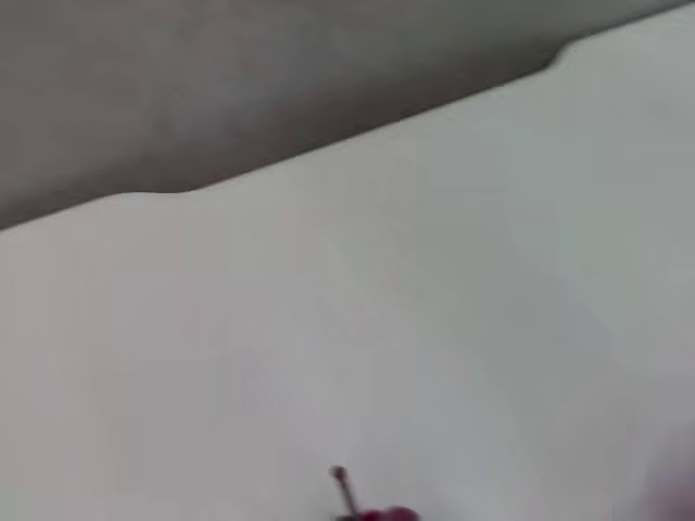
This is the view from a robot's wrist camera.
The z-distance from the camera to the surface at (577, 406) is 321mm.
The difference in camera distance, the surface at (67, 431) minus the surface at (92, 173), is -133mm.
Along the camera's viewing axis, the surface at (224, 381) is 339mm out.
